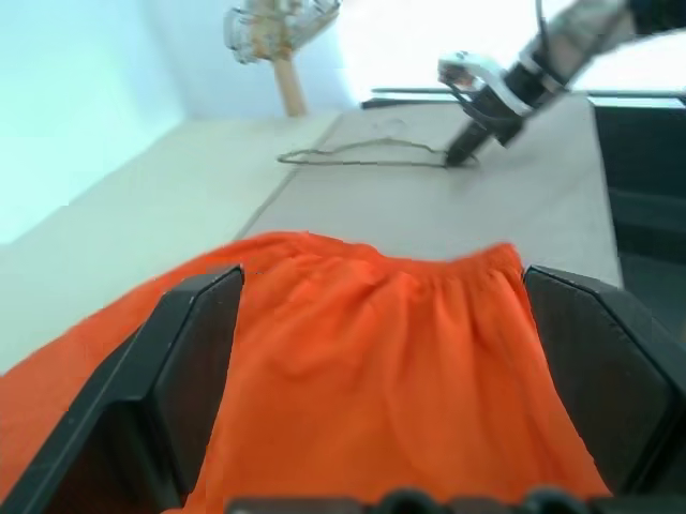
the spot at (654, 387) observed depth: 2.4 inches
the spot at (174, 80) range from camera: 35.6 inches
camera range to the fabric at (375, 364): 11.7 inches
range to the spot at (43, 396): 13.6 inches
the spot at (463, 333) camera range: 11.5 inches
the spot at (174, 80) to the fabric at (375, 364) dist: 33.7 inches
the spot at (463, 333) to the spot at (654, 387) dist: 9.3 inches
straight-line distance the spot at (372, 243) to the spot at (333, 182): 6.4 inches
